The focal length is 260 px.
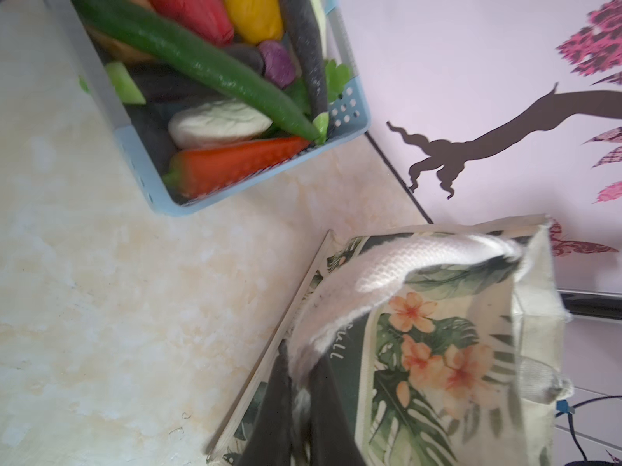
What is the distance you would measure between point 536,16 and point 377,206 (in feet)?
1.011

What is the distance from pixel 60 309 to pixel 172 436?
148 millimetres

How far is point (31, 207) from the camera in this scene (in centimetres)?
18.5

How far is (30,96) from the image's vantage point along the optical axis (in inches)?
7.31

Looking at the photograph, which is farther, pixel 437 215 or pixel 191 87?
pixel 437 215

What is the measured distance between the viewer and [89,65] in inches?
5.83

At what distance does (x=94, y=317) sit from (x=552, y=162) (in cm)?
69.1

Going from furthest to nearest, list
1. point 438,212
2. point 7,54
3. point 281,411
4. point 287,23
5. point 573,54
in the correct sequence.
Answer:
point 438,212 > point 573,54 > point 287,23 > point 7,54 > point 281,411

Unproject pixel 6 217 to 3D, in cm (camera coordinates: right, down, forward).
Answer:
(-22.1, -1.1, 17.6)

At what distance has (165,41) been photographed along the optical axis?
178 millimetres

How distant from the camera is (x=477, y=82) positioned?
405 mm

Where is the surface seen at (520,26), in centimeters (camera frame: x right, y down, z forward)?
(26.4, -24.6, 33.4)

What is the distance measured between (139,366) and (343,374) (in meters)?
0.186

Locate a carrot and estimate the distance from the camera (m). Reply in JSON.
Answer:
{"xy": [234, 163], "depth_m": 0.235}

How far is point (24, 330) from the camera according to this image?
0.181 meters

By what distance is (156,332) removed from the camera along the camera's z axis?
240 millimetres

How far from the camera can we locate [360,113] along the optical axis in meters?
0.354

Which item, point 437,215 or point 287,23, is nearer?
point 287,23
